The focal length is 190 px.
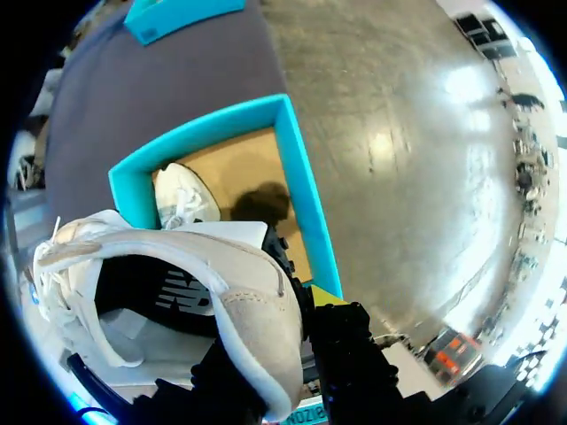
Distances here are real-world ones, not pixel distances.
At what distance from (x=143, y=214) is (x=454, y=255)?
289.7 cm

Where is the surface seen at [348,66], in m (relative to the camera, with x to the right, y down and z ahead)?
(0.407, -1.172, 1.054)

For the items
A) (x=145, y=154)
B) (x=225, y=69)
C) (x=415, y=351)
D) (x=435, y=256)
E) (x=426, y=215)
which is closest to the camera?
(x=145, y=154)

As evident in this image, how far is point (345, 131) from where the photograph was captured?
1175mm

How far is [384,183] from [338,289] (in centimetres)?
126.6

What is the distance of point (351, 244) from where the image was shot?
4.505 feet

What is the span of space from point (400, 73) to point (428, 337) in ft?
12.903

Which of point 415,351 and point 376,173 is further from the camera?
point 415,351

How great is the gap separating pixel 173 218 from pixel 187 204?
36mm

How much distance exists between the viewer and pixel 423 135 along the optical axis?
4.309 ft

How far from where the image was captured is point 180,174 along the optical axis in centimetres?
27.5

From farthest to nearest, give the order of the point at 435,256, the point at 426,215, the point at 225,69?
the point at 435,256, the point at 426,215, the point at 225,69

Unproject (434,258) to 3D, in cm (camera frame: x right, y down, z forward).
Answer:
(158.3, 47.1, 167.0)

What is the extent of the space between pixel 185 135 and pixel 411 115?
1.759 meters

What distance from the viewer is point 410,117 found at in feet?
4.092

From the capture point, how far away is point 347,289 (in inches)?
57.69

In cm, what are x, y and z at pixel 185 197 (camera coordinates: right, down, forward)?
(-18.4, -3.5, 27.1)

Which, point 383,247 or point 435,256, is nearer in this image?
point 383,247

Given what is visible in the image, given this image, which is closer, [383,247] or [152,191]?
[152,191]

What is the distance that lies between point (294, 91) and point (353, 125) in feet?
1.574

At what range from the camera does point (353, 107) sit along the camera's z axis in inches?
45.03

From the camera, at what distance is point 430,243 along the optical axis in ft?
5.218

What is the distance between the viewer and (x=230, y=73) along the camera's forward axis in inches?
11.81
